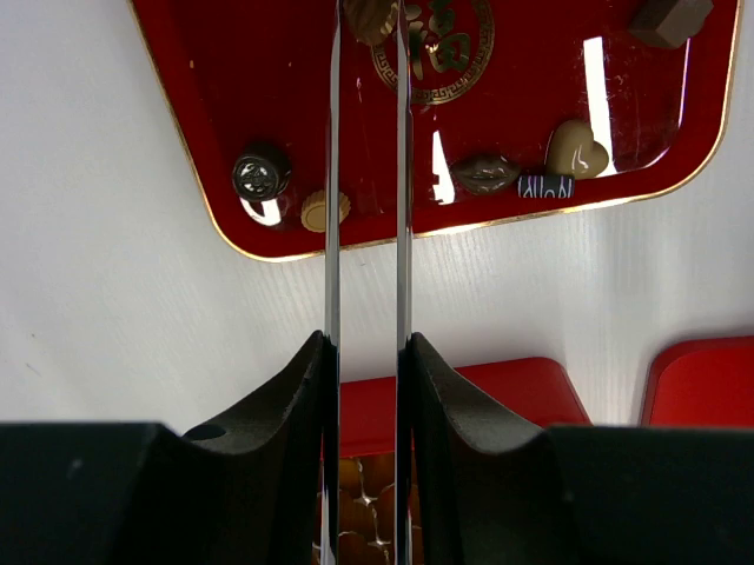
In the camera's frame, with x right, y down, z forward, what is the (x, y, z) position of the tan heart in mm?
Answer: (92, -62, 212)
